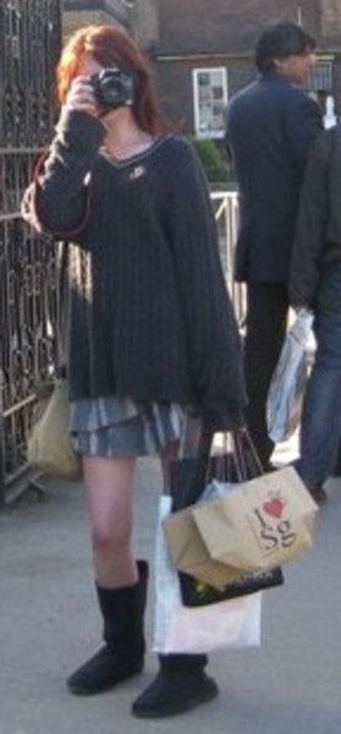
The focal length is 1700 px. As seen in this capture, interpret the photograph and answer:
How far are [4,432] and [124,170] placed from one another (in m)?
2.98

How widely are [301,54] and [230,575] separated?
3.26 meters

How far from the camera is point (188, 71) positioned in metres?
44.2

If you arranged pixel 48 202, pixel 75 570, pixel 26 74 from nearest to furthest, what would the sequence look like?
pixel 48 202
pixel 75 570
pixel 26 74

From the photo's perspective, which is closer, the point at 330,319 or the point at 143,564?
the point at 143,564

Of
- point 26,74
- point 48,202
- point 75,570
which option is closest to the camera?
point 48,202

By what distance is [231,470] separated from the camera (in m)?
4.48

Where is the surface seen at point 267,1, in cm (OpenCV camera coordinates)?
(250, -943, 4406)

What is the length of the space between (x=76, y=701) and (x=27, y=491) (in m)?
2.76

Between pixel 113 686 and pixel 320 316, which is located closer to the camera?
pixel 113 686

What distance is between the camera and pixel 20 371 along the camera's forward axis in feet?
24.5

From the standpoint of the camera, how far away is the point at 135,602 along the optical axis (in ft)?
15.5

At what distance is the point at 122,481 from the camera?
452cm

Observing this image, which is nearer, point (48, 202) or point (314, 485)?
point (48, 202)

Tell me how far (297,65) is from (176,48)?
3772cm

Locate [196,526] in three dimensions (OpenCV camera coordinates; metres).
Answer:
(0.06, 0.40, 4.26)

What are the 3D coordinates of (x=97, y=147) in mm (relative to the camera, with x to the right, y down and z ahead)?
(-186, -558, 4332)

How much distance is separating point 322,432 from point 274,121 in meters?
1.28

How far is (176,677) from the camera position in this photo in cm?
459

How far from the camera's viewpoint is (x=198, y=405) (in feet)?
14.6

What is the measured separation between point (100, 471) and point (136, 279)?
0.52 m

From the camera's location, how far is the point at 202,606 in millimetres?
4367

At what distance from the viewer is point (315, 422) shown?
274 inches
